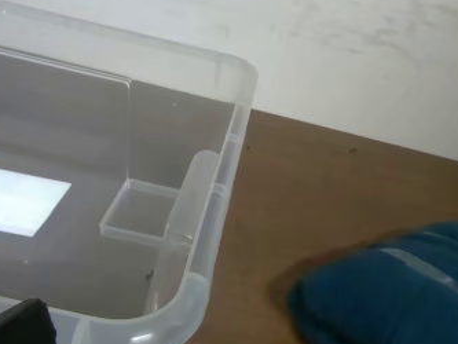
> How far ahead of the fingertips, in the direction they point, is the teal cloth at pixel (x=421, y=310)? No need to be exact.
Approximately 13 cm
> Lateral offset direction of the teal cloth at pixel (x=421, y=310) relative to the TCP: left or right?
Right
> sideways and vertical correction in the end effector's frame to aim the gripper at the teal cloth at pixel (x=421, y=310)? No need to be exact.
Right by 9 cm; down by 12 cm
